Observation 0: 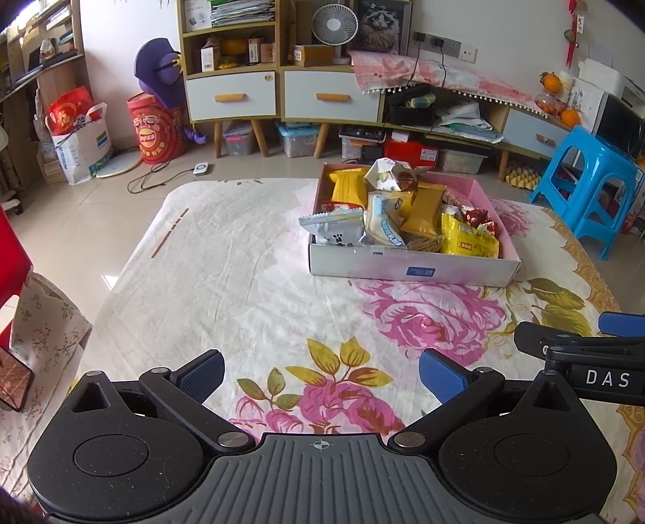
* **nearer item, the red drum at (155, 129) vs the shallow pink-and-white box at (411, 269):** the shallow pink-and-white box
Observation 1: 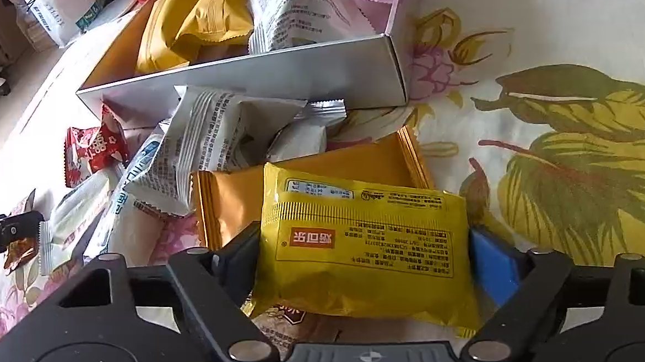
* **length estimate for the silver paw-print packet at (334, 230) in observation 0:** 0.06 meters
